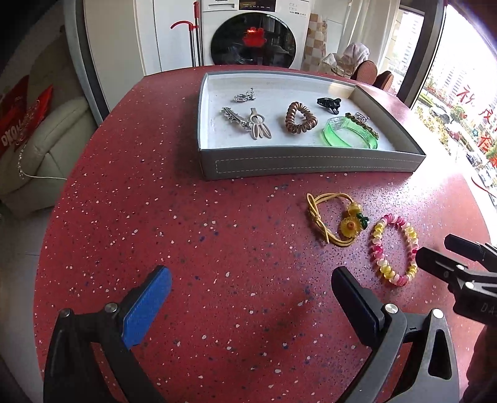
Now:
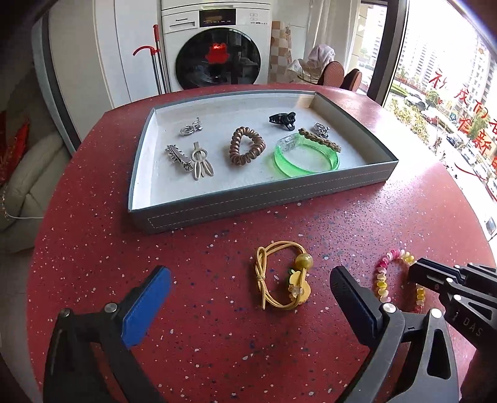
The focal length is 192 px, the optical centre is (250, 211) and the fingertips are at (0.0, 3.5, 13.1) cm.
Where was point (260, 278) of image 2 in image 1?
[317, 218]
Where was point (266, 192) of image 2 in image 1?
[321, 155]
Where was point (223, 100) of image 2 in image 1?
[274, 77]
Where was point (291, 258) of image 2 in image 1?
[342, 210]
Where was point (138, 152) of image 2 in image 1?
[200, 105]
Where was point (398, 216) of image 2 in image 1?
[422, 203]
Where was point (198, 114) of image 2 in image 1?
[251, 86]
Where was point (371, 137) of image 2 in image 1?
[404, 132]
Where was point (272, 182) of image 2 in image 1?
[327, 148]
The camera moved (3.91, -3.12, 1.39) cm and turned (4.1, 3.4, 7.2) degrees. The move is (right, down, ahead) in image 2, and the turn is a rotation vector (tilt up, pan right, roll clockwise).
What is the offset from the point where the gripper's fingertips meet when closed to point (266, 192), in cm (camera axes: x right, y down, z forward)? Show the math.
Same point in image 1: (321, 155)
Lens distortion: too large to triangulate
Depth by eye ≈ 15.1 cm
Right of the camera = (x - centre x) × depth / focal length = (266 - 250) × 15.1 / 192 = 1.3 cm
Down from the camera = (y - centre y) × depth / focal length = (192 - 211) × 15.1 / 192 = -1.5 cm
Offset = (right, down, depth) - fingertips = (1.3, -1.5, 15.1) - (0.0, 3.5, 13.1) = (1.3, -5.0, 2.0) cm
If I closed now, would that point be between the fingertips? no
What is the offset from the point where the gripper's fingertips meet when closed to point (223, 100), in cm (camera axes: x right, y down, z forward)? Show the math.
Same point in image 1: (274, 77)
Lens distortion: too large to triangulate
Depth by eye ≈ 26.8 cm
Right of the camera ≈ -4.4 cm
Down from the camera ≈ -17.8 cm
Offset = (right, down, depth) - fingertips = (-4.4, -17.8, 26.8) - (0.0, 3.5, 13.1) = (-4.4, -21.3, 13.7) cm
If I closed now, would that point be between the fingertips? no
